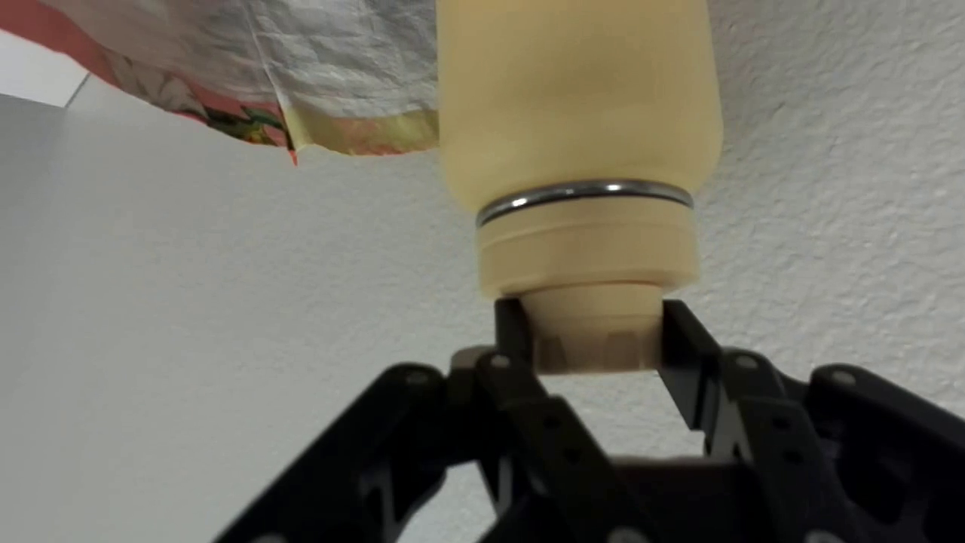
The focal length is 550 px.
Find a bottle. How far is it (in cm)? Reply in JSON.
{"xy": [581, 102], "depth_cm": 14.5}
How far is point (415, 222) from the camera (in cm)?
37.8
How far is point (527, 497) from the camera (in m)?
0.088
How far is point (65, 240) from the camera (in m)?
0.731
